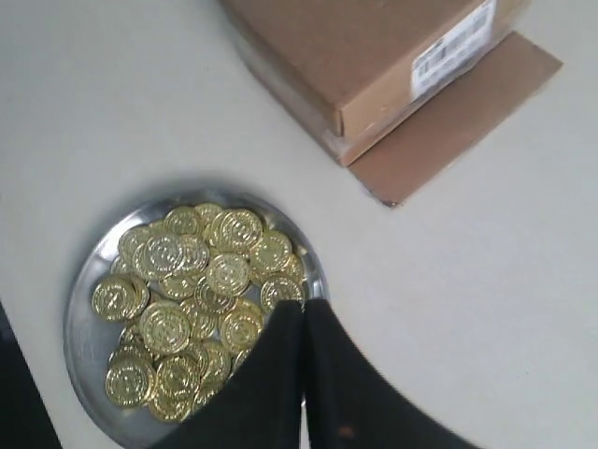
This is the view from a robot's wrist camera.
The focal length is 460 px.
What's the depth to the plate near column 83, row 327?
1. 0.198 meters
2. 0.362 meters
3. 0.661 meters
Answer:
2
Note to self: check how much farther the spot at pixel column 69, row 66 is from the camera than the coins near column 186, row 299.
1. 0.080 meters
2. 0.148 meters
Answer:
1
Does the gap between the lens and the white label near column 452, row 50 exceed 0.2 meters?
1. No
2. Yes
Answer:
2
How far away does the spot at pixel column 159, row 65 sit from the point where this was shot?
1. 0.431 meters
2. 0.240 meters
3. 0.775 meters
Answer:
1
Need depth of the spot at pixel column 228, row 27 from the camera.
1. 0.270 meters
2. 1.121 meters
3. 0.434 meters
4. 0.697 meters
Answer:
3
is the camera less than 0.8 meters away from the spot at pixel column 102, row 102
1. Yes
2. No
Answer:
1
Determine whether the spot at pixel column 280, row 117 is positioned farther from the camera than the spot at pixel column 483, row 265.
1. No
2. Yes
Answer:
2
